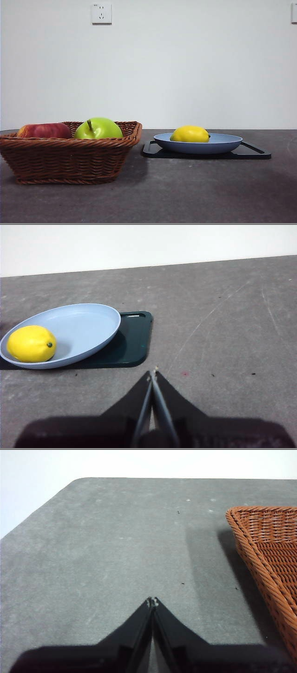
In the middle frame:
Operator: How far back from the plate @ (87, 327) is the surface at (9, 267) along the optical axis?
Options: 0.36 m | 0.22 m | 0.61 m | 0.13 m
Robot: 0.36 m
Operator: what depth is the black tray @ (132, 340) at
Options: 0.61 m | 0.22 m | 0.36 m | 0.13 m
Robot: 0.36 m
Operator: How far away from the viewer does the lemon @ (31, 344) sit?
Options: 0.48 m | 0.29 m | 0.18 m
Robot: 0.29 m
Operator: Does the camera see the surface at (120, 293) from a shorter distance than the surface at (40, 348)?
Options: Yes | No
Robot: No
